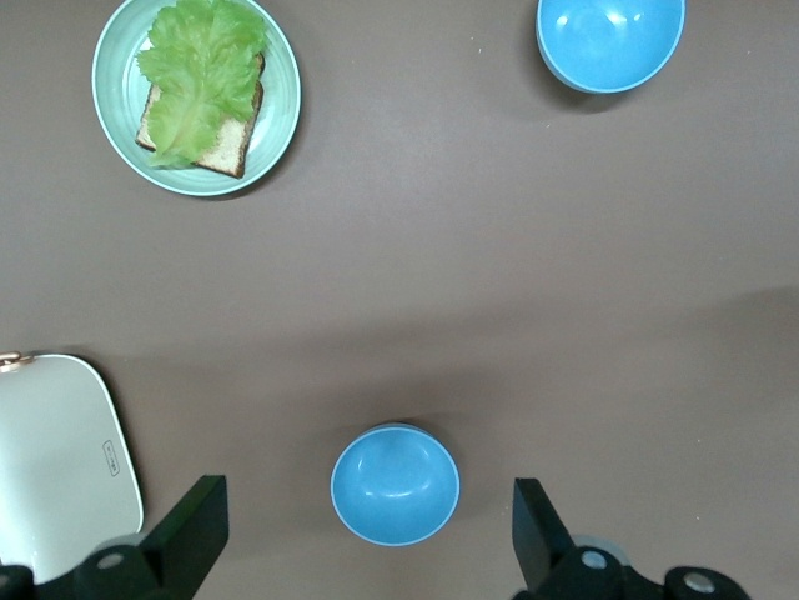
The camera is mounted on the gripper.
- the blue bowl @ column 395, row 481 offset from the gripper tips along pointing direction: 36.6 cm.
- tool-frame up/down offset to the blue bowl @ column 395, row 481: Down 16.9 cm.
